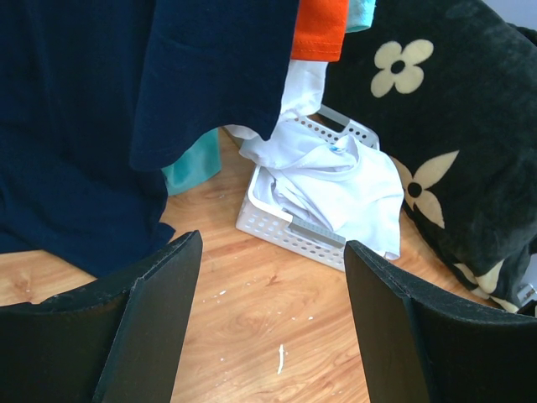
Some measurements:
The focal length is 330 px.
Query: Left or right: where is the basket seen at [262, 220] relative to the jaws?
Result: Left.
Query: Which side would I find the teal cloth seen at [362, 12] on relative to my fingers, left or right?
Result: Right.
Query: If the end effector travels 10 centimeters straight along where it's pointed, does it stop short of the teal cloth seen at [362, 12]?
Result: Yes.
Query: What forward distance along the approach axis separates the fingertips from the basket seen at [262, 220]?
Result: About 182 millimeters.
